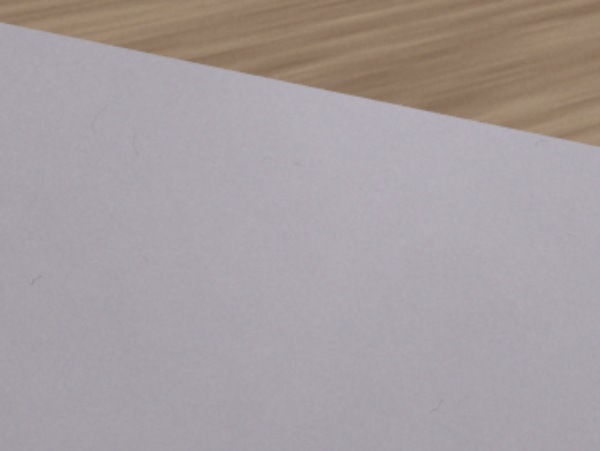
**Measure how far the spot at pixel [279, 374] and the spot at pixel [528, 169] are from each other. Report lengths in metres. A rough figure will do.**
0.13 m.

**Measure how far the spot at pixel [380, 128] and the spot at pixel [486, 347] are from each other. Report lengths in metres. A rough figure will do.**
0.09 m.

**Measure how far the spot at pixel [565, 86] and the spot at pixel [124, 215] are from each other. Report lengths in metres. A rough figure will do.**
0.19 m.

**I'd like the distance from the camera to the spot at pixel [380, 128]. Report lengths in metres. A rough figure will do.**
0.28 m.

**Need the farther of the spot at pixel [565, 131] and the spot at pixel [124, 215] from the camera.**
The spot at pixel [565, 131].

**closer one? the spot at pixel [486, 347] / the spot at pixel [565, 86]**
The spot at pixel [486, 347].

**I need to know which is nearer the camera, the spot at pixel [528, 169] or the spot at pixel [279, 374].**
The spot at pixel [279, 374].

